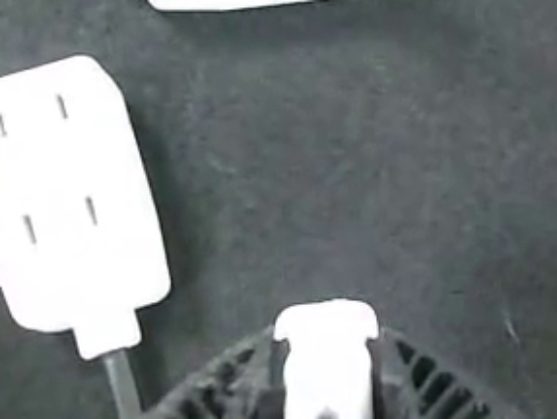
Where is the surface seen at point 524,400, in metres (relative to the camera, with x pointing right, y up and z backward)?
(0.049, -0.038, -0.172)

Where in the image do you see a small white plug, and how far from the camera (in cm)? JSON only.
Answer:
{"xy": [325, 354], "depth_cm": 12.5}

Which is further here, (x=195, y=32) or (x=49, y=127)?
(x=195, y=32)

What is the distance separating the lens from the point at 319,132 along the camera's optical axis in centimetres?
18.8

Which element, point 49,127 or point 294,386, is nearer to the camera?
point 294,386

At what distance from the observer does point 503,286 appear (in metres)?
0.18

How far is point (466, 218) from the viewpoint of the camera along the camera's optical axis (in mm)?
180

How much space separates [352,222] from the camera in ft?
0.60

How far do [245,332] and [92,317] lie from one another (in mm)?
30

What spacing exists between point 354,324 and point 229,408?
27 millimetres

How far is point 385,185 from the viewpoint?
0.18 m

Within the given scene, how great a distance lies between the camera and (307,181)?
7.33 inches

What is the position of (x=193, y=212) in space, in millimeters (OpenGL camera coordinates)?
(-18, -1, -188)

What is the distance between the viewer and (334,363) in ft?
0.41

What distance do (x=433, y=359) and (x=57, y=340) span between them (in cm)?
9.2

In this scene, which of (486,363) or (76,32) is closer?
(486,363)

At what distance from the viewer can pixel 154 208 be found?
6.99 inches

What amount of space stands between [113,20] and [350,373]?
10.9 cm
